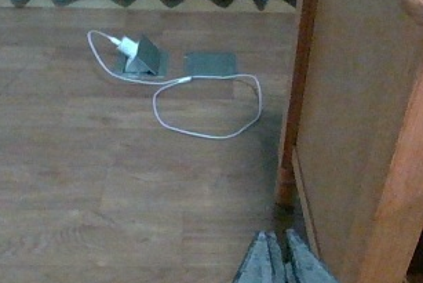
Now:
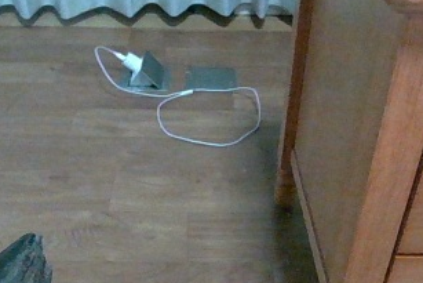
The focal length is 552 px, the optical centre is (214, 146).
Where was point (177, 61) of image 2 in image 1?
[174, 45]
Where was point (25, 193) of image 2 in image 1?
[12, 191]
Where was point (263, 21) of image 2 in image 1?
[266, 2]
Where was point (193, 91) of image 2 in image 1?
[191, 78]
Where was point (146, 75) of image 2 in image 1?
[142, 61]
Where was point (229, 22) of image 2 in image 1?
[230, 3]
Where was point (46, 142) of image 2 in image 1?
[35, 135]
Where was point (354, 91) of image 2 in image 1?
[363, 103]
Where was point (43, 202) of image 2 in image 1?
[31, 200]
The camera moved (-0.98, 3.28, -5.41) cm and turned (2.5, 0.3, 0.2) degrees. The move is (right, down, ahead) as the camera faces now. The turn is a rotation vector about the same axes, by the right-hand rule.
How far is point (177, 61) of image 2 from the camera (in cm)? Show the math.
Match in image 1: (174, 45)
Lens distortion: small
Without the rotation = (174, 45) rotated by (-2.5, -0.3, -0.2) degrees = (171, 70)
Shift in y = 70 − 61 = 9 px, too small to triangulate
Depth by eye ≈ 144.6 cm
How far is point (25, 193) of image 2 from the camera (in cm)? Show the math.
Match in image 1: (12, 191)
Lens distortion: small
Without the rotation = (12, 191) rotated by (-2.5, -0.3, -0.2) degrees = (8, 216)
Shift in y = 216 − 193 = 23 px
Pixels from centre = 216 − 146 = 70 px
Depth = (focal length × move down − pixels from centre × move ahead) / shift = (552 × 3.28 − 70 × (-5.41)) / 23 = (1810.56 − (-378.7)) / 23 = 2189.26 / 23 = 95.2 cm
